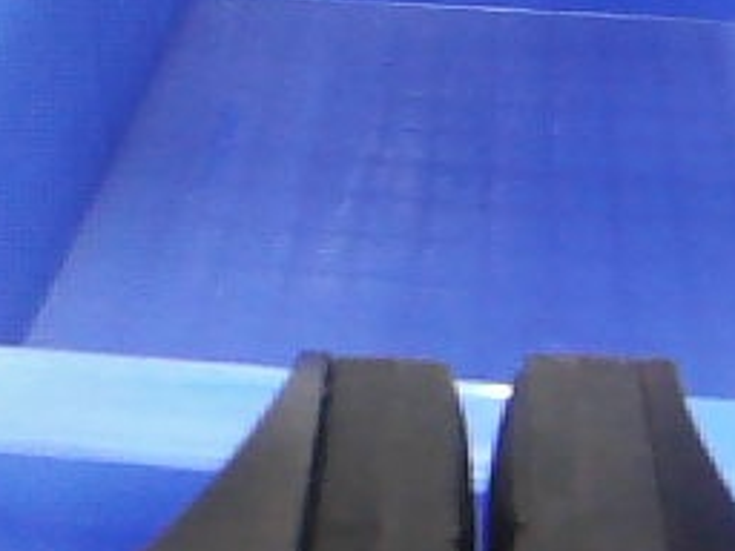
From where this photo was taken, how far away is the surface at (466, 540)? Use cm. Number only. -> 9.7
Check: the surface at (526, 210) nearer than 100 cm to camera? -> Yep
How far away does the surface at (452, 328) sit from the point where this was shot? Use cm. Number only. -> 40.8
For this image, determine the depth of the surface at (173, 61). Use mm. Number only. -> 526
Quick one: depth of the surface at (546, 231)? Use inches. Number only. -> 17.6
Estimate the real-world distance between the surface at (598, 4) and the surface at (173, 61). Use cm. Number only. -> 17.0
